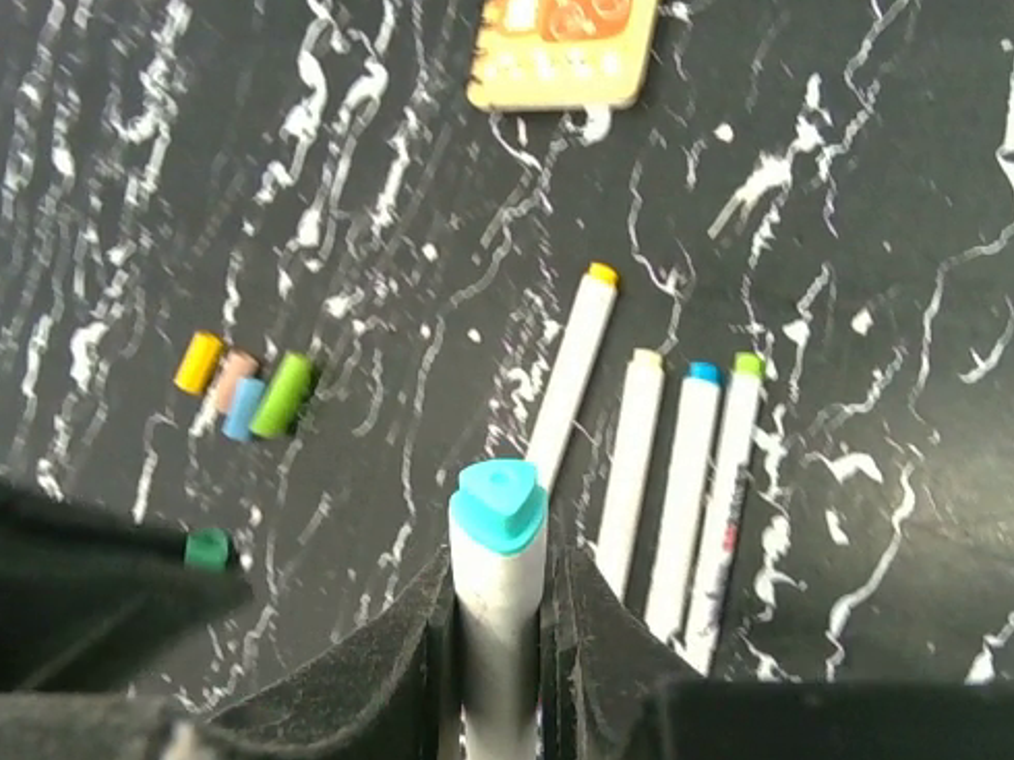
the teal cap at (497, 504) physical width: 13 mm.
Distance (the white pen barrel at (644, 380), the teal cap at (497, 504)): 193 mm.
